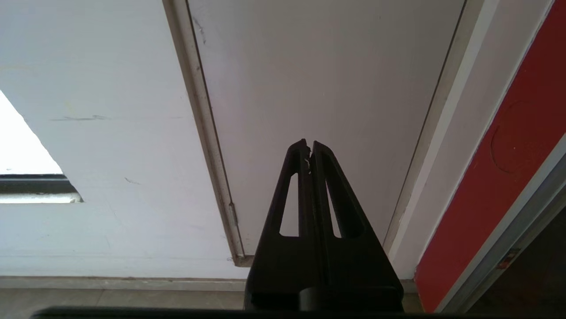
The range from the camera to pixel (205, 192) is 95.5 centimeters.
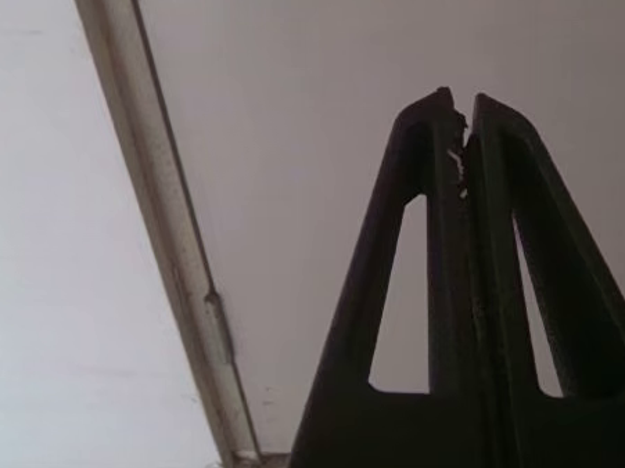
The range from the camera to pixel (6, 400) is 119.3 centimeters.
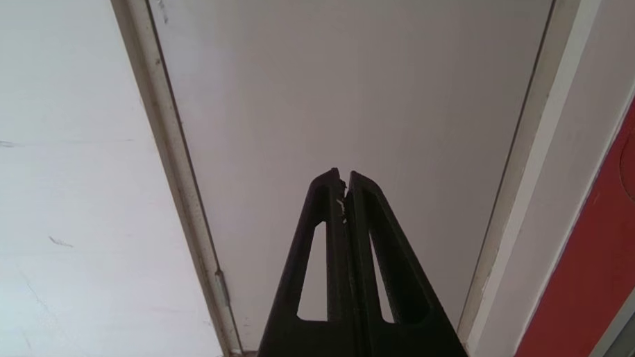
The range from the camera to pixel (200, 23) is 64.6 centimeters.
